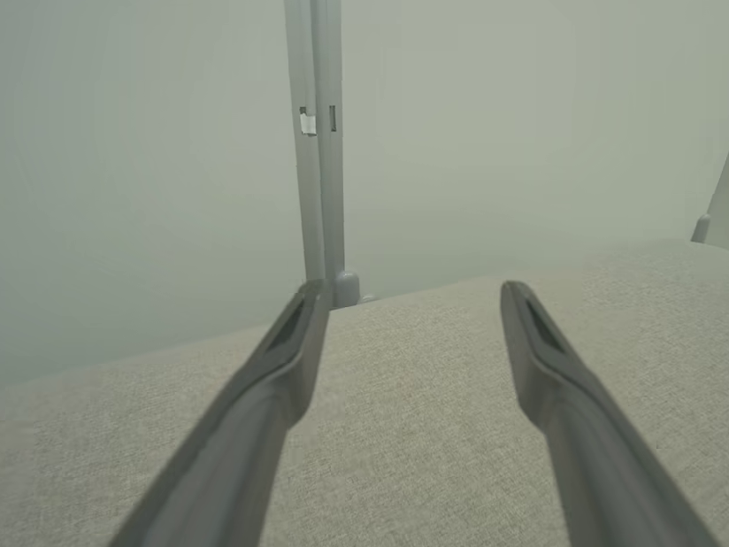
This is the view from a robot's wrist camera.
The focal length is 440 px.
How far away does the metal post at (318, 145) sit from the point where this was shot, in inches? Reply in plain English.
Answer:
From the viewpoint of this photo, the metal post at (318, 145) is 24.2 inches away.
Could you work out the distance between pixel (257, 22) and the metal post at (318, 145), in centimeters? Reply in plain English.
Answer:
The vector from pixel (257, 22) to the metal post at (318, 145) has a length of 16.5 centimeters.
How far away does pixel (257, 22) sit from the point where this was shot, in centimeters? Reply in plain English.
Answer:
The depth of pixel (257, 22) is 51.5 centimeters.
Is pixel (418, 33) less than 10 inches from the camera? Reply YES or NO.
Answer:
NO
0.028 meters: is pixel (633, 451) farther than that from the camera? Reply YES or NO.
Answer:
YES
